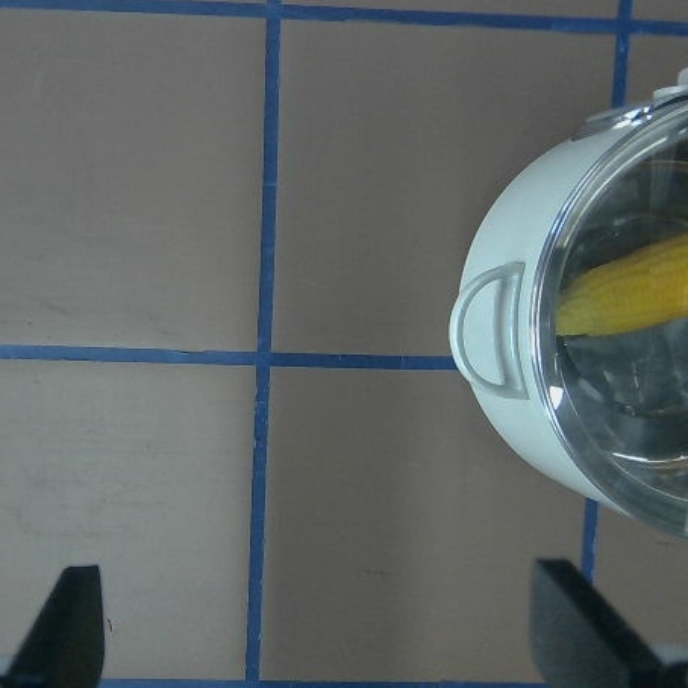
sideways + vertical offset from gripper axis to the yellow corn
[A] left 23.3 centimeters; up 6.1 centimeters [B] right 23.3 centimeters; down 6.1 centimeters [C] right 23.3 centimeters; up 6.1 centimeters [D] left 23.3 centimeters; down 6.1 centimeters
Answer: C
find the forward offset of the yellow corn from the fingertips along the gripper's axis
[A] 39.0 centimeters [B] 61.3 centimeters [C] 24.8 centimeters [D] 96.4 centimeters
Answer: C
